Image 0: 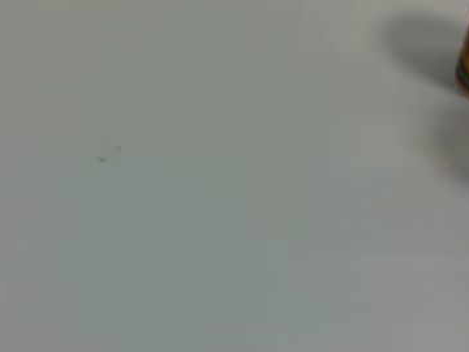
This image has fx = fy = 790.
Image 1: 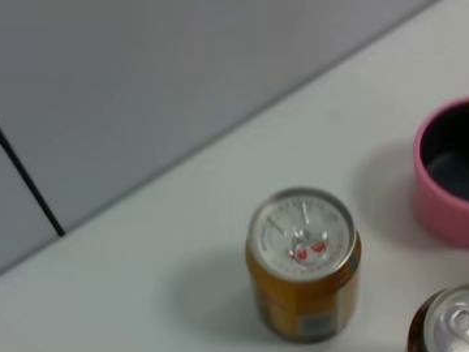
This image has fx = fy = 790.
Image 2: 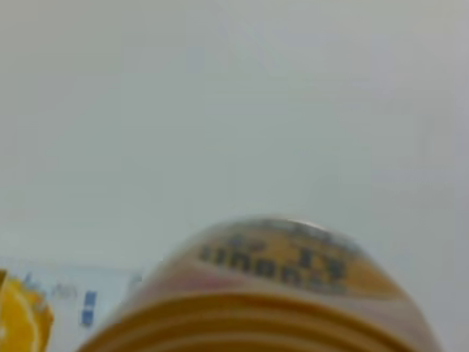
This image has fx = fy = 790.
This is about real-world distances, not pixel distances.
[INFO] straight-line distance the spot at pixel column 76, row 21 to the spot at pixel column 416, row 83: 14.0 centimetres
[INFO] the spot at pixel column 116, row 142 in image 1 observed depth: 49.9 centimetres
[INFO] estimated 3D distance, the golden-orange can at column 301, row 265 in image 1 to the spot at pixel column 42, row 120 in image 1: 16.8 centimetres
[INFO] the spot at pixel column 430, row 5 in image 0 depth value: 58.9 centimetres
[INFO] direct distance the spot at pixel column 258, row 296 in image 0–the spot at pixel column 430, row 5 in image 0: 29.2 centimetres
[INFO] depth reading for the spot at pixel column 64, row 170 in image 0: 45.4 centimetres
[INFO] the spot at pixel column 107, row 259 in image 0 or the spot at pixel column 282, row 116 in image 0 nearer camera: the spot at pixel column 107, row 259 in image 0
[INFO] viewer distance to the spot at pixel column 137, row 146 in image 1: 51.4 centimetres
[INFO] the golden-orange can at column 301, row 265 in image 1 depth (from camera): 40.3 centimetres
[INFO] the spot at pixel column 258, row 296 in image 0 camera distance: 40.1 centimetres
